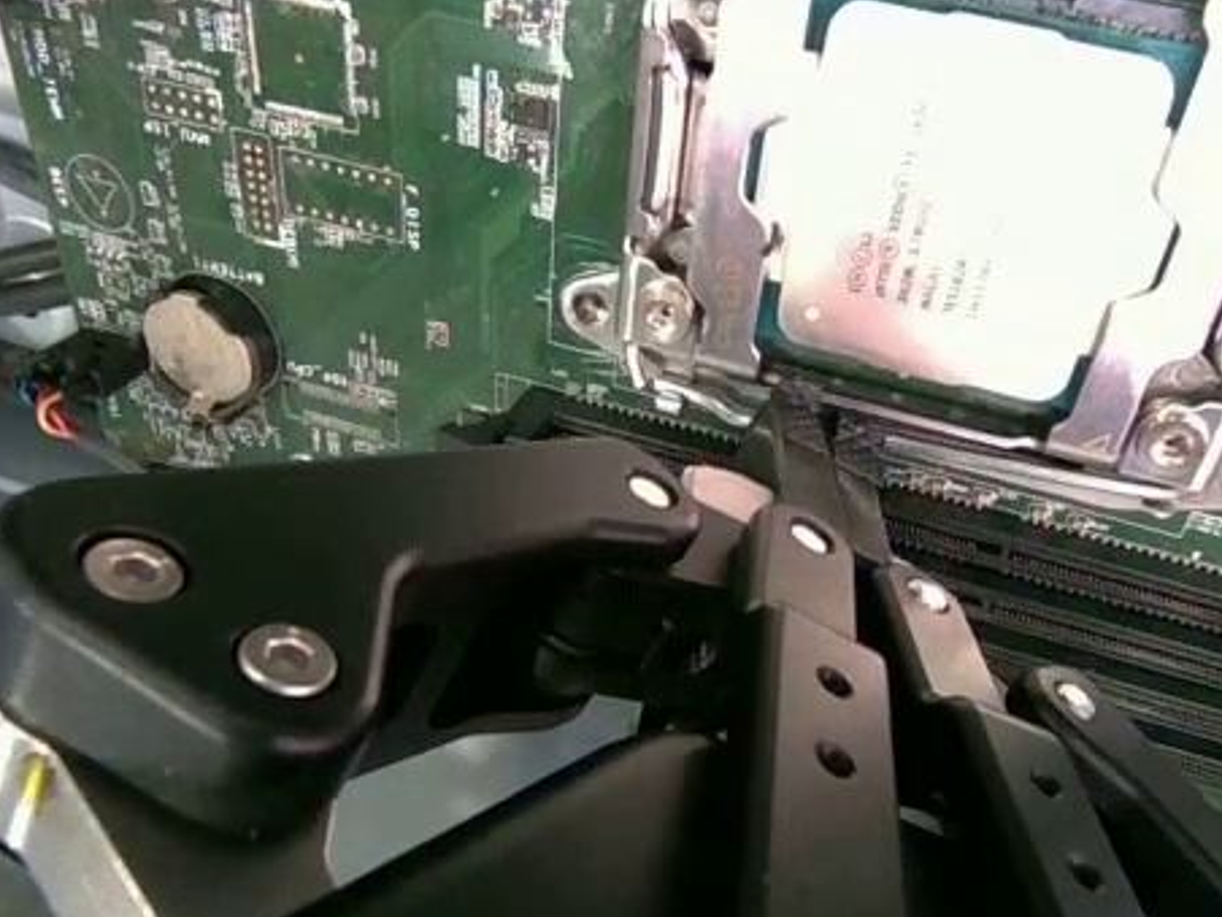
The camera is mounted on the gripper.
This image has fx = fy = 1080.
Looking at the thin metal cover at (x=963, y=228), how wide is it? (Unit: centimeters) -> I'd estimate 4.8 cm.
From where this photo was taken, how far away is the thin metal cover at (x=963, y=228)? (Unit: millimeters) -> Roughly 128 mm.
